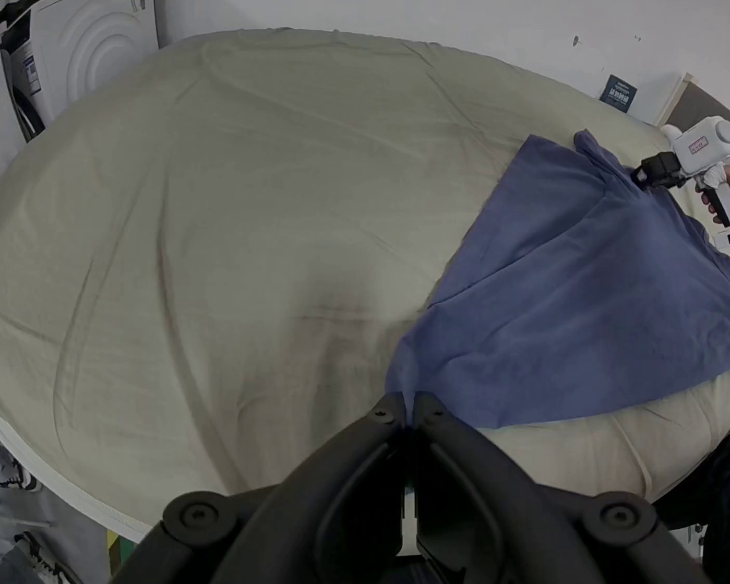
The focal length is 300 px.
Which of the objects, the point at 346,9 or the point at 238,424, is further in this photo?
the point at 346,9

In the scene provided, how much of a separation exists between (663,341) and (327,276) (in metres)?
0.320

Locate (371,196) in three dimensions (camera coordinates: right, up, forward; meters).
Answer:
(0.005, 0.080, 0.239)

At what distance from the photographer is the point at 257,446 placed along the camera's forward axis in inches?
5.63

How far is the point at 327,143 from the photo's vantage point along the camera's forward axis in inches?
10.93

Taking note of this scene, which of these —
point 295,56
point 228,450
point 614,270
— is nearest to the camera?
point 228,450

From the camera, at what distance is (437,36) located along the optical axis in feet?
2.446

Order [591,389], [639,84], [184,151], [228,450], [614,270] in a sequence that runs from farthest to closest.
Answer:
[639,84], [184,151], [614,270], [591,389], [228,450]

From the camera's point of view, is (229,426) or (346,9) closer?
(229,426)

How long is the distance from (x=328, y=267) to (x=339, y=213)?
5.2cm

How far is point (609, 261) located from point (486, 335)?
0.567 feet

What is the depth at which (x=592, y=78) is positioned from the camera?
0.725 meters

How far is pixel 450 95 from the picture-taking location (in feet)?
1.313

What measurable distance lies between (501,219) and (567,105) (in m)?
0.625

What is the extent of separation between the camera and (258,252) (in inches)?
8.01

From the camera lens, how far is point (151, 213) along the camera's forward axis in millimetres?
216

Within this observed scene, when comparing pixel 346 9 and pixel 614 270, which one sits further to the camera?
pixel 346 9

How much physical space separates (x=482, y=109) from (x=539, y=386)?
1.373 feet

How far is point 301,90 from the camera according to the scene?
0.358 meters

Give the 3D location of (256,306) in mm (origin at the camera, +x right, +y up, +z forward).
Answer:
(-70, -10, 184)

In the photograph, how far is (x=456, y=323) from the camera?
184 millimetres

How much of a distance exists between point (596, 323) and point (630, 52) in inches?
53.08

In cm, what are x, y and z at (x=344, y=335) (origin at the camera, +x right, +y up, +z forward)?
(-1.3, -2.6, 17.8)
